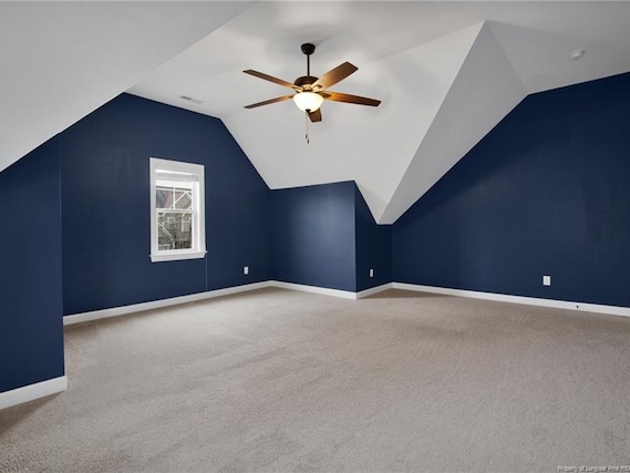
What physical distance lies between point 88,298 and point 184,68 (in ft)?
9.88

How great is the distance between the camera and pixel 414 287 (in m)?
6.17

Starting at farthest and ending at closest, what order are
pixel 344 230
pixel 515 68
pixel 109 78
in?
pixel 344 230 → pixel 515 68 → pixel 109 78

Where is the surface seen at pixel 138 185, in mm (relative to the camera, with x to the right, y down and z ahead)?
(-2419, -702, 5004)

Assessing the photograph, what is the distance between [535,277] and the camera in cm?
493

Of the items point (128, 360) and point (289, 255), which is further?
point (289, 255)

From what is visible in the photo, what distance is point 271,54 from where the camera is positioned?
3.77 m

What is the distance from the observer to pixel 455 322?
4147mm

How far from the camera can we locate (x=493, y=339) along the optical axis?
11.6ft

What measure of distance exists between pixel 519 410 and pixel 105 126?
5.29 m

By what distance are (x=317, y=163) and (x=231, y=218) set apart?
5.74 feet

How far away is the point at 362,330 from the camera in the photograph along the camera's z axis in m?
3.95

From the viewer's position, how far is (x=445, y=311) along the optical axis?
4.67 metres

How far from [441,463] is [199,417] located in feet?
4.62

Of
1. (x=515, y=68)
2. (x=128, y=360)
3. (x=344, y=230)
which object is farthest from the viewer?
(x=344, y=230)

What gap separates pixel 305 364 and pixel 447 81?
3.19 meters

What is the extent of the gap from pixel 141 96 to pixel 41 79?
12.5 feet

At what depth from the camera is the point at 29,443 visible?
2007mm

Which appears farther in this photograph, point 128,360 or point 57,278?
point 128,360

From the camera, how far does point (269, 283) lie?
681 cm

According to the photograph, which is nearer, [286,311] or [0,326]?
[0,326]

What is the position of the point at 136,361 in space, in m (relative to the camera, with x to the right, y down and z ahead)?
(-1.55, 1.09, 3.16)

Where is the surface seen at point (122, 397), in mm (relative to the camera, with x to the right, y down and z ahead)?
(-1329, 1109, 2515)
